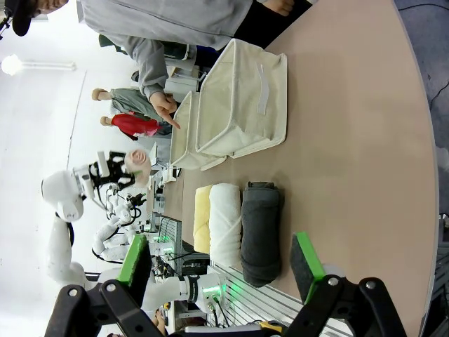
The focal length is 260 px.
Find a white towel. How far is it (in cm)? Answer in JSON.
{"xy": [225, 220], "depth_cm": 64.0}
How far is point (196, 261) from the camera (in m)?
2.17
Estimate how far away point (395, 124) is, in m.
0.28
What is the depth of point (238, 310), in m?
0.93
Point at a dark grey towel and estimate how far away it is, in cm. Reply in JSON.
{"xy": [261, 255], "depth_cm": 46.8}
